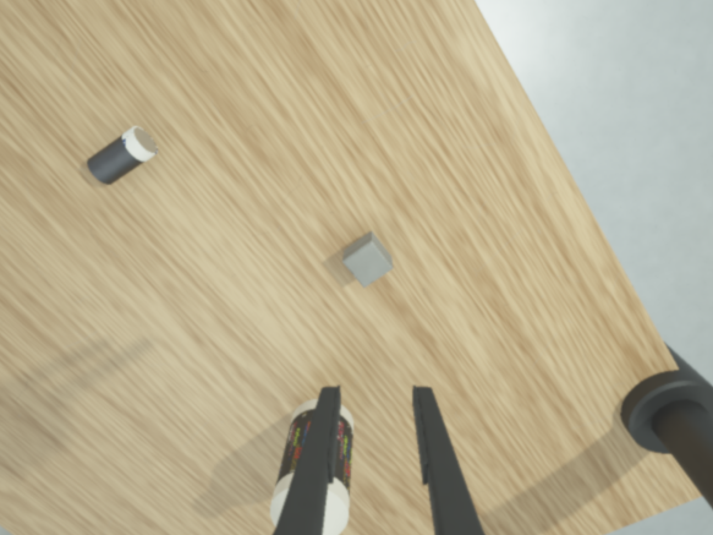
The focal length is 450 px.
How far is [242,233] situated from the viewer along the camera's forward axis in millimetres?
408

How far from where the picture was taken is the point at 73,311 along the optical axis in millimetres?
446

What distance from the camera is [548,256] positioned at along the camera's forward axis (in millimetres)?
406

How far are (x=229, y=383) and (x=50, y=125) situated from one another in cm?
28.7

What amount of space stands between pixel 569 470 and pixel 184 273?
0.457 meters

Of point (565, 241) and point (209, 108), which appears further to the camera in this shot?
point (565, 241)

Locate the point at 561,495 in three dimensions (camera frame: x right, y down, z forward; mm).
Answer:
(232, 256, 513)

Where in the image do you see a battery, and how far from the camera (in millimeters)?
[122,156], 360 millimeters

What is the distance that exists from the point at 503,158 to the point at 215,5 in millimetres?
253

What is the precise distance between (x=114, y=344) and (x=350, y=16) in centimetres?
37.9

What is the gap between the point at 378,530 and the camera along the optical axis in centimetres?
54.7

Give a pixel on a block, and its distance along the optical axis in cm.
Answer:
[367, 260], 38.1 cm

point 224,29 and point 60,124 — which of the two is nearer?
point 224,29

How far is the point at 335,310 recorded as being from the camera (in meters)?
0.435

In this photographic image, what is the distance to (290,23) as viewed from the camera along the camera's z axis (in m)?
0.343

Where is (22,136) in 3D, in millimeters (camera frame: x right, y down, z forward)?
(-284, -111, 382)

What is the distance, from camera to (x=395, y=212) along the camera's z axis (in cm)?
39.6

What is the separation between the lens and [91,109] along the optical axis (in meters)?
0.372
